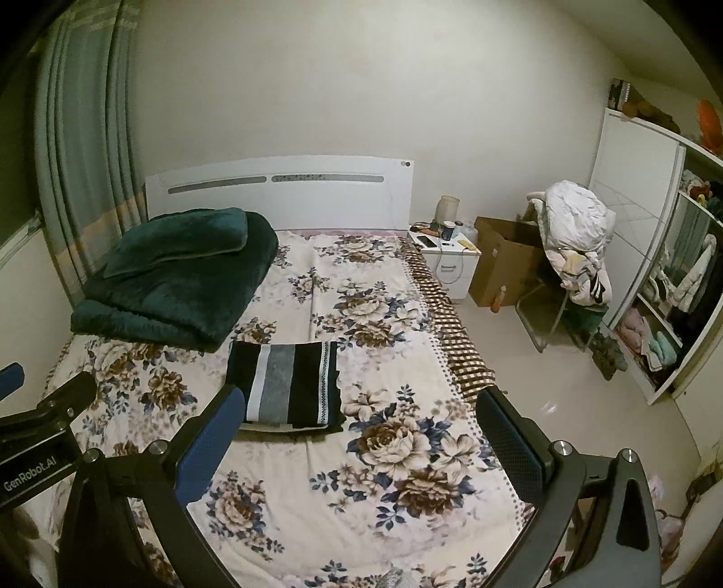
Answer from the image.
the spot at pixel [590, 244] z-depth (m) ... 1.3
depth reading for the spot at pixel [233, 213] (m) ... 1.2
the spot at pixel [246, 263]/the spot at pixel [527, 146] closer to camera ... spot at pixel [246, 263]
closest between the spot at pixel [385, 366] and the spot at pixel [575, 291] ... spot at pixel [385, 366]
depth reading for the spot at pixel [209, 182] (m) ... 1.5
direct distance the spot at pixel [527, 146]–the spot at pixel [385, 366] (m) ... 2.0
